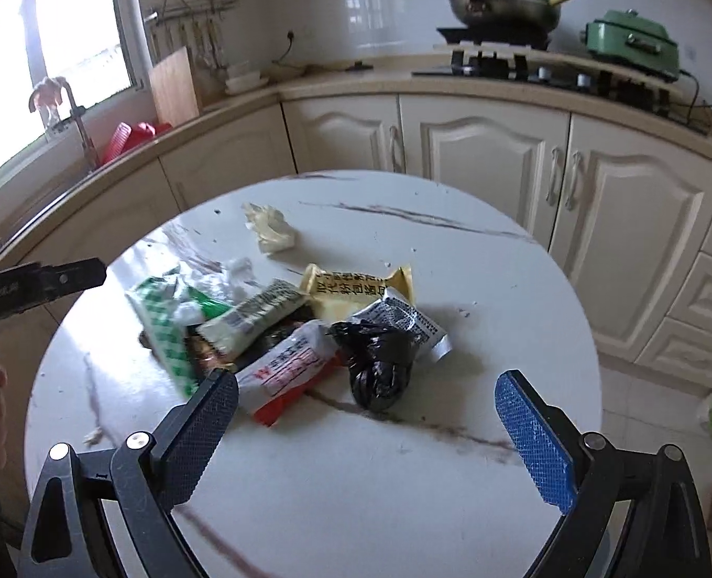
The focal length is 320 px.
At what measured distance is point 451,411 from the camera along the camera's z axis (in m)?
0.173

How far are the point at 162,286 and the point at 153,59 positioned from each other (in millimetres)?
1314

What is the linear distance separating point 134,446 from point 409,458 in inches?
5.44

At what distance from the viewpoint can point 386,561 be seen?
0.378 feet

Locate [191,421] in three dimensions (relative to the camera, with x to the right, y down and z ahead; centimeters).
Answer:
(-4.6, 3.7, 7.7)

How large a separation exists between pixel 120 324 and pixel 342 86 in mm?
778

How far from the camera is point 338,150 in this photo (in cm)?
91.5

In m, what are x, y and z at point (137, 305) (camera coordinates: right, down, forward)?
(-0.183, 0.014, 0.226)

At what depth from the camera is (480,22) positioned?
0.568 m

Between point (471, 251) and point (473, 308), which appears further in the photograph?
point (471, 251)

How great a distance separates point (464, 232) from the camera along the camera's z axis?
11.88 inches

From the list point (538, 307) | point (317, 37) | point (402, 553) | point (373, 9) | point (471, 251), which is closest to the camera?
point (402, 553)

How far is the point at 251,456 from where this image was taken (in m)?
0.170

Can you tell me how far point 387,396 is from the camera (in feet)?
0.559

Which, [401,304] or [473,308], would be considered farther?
[473,308]

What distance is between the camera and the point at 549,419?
0.074 metres

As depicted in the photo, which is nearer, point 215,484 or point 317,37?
point 215,484

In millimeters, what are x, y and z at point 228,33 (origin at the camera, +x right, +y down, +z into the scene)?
(-616, -1199, 1084)

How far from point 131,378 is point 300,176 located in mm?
368

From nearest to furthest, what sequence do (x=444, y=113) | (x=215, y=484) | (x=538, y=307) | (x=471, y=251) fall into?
(x=215, y=484)
(x=538, y=307)
(x=471, y=251)
(x=444, y=113)

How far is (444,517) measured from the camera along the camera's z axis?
12.8cm

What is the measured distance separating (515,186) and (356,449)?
2.403ft

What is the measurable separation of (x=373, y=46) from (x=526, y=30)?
803mm
